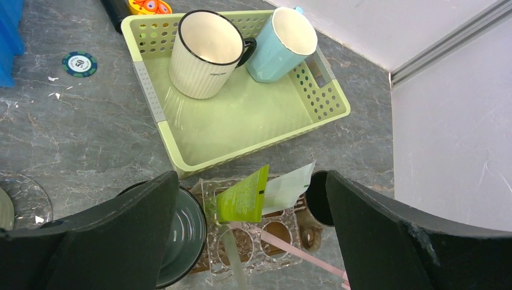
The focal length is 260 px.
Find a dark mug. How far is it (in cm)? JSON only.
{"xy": [320, 199], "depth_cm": 33.9}
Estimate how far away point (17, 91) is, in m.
0.316
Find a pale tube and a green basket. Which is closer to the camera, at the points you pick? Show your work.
Pale tube: pixel (290, 186), depth ≈ 21.4 cm
Green basket: pixel (241, 121), depth ≈ 42.5 cm
Depths: 21.4 < 42.5
Answer: pale tube
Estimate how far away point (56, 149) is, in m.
0.311
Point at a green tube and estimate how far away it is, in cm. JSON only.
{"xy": [243, 196], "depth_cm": 22.6}
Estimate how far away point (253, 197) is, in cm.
21.3
